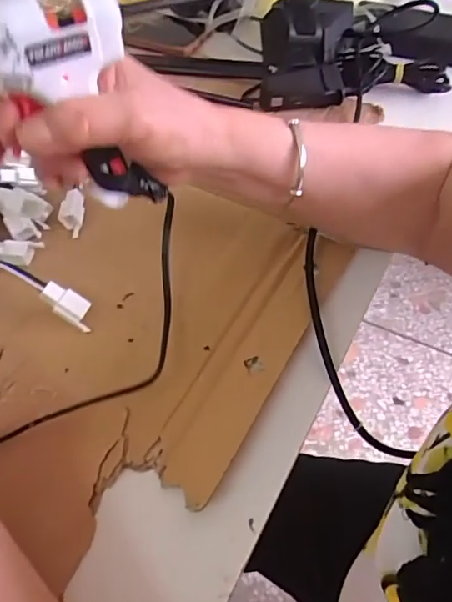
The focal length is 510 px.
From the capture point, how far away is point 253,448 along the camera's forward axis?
300 millimetres

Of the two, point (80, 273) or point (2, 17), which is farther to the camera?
point (80, 273)

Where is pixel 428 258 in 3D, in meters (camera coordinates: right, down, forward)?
(0.155, -0.032, 0.386)

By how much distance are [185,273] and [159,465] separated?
5.57 inches

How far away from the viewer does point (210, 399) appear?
1.042 feet

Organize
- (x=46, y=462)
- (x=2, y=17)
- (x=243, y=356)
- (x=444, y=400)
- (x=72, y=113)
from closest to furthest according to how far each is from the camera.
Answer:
1. (x=2, y=17)
2. (x=72, y=113)
3. (x=46, y=462)
4. (x=243, y=356)
5. (x=444, y=400)

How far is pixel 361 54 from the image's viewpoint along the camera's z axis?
0.52 meters

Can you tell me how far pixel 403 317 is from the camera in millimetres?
1310

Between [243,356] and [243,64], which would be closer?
[243,356]

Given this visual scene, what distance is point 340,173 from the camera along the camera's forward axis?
1.091ft

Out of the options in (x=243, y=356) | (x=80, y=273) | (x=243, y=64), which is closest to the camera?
(x=243, y=356)

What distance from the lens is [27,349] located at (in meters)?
0.34

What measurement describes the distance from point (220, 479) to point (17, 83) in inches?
8.74

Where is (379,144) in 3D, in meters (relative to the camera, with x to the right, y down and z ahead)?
(0.104, -0.104, 0.341)

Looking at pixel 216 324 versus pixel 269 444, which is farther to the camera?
pixel 216 324

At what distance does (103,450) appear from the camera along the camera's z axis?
11.67 inches

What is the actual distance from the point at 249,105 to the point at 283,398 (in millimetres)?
307

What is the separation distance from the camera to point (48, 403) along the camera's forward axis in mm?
309

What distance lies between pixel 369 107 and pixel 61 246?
318mm

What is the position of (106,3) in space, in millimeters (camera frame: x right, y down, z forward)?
(-54, -136, 238)

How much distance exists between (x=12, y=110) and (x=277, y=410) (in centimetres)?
21.5

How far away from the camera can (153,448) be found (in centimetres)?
30.1

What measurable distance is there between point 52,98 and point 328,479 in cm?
45.0
